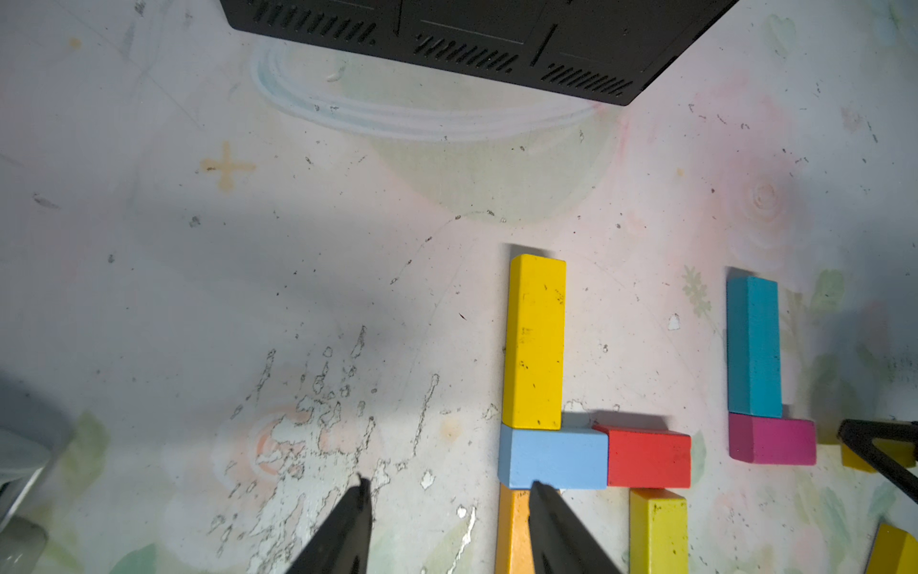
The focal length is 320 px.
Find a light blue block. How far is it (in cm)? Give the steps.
Pixel: (562, 459)
Edges: (498, 456), (607, 461)
Span in pixels = √((607 − 498)² + (461 − 456)²) = 109 px
Physical span ≈ 6.2 cm
Distance from the camera = focal length × physical span ÷ span in pixels = 320 × 6.2 ÷ 109 = 18.2 cm
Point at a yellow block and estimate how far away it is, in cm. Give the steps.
Pixel: (533, 367)
Edges: (506, 340), (563, 343)
Span in pixels = √((563 − 506)² + (343 − 340)²) = 57 px
Physical span ≈ 3.3 cm
Distance from the camera = focal length × physical span ÷ span in pixels = 320 × 3.3 ÷ 57 = 18.5 cm
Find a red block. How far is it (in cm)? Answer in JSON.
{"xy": [648, 455], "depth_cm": 18.9}
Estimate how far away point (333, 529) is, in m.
0.07
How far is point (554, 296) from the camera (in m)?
0.18
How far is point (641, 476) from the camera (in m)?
0.19
